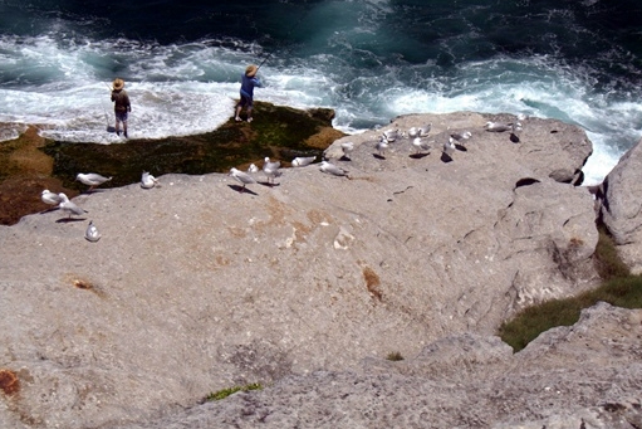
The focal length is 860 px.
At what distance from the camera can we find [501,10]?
48.1m

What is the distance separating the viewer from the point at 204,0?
48031 mm

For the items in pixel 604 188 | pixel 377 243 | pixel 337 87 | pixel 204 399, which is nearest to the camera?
pixel 204 399

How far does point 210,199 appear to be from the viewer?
20.9m

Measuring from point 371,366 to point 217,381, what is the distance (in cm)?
308

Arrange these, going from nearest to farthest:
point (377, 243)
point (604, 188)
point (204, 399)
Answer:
point (204, 399), point (377, 243), point (604, 188)

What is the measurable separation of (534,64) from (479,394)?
104 feet

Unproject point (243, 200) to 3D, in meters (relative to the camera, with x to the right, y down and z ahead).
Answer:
(-1.90, -0.34, 21.11)

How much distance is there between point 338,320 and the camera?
19.6 meters

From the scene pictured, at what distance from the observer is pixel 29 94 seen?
117ft

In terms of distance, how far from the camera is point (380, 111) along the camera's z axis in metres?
38.1

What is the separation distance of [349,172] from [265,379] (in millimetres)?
8649

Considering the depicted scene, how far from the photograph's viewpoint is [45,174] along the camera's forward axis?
2844 cm

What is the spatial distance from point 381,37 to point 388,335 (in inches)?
1102

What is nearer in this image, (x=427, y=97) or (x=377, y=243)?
(x=377, y=243)

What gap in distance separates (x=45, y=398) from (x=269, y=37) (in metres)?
32.1

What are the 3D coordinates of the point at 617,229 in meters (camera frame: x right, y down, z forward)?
(8.77, 0.45, 25.58)

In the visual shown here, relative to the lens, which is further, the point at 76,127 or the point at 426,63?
the point at 426,63

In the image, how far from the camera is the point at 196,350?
700 inches

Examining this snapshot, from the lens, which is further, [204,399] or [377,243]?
[377,243]

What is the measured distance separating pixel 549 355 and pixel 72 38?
33.5 meters

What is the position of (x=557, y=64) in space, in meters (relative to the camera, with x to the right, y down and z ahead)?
(11.96, -7.57, 43.68)

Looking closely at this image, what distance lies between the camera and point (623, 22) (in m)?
47.3
